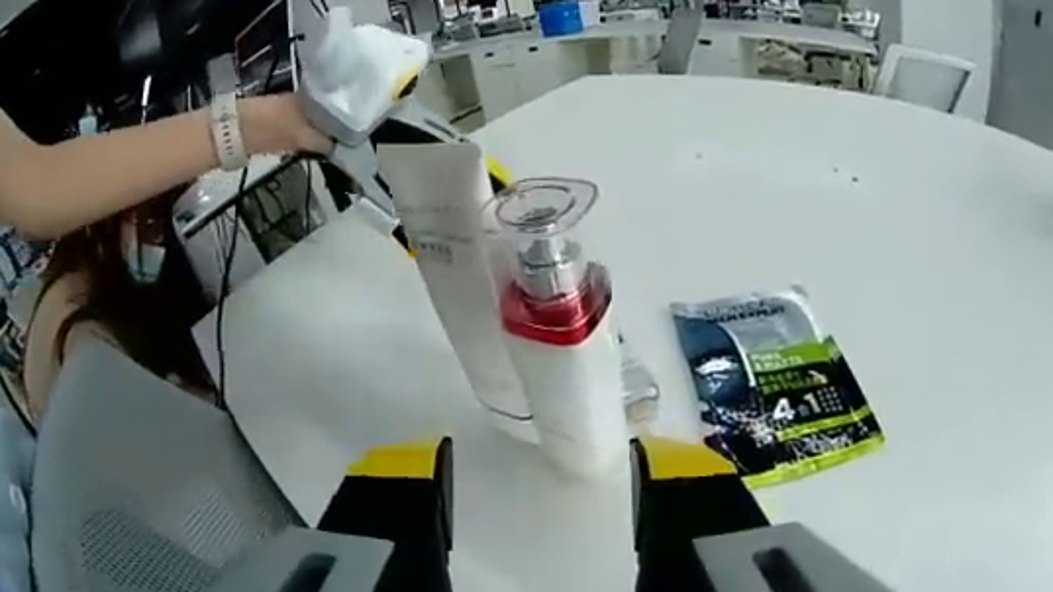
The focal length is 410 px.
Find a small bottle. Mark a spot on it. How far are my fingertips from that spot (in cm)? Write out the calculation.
Where the fingertips would meet: at (579, 424), depth ≈ 12.8 cm
Small bottle: at (555, 291), depth ≈ 14.4 cm
Ahead = object depth - fingertip depth = 14.4 - 12.8 = 1.6 cm
Right of the fingertips ≈ -0.8 cm
Down from the fingertips ≈ -4.3 cm
Straight-line distance = √(ahead² + right² + down²) = √(1.6² + (-0.8)² + (-4.3)²) = 4.7 cm
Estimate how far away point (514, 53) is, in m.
2.62
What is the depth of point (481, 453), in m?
0.23
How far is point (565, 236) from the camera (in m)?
0.14
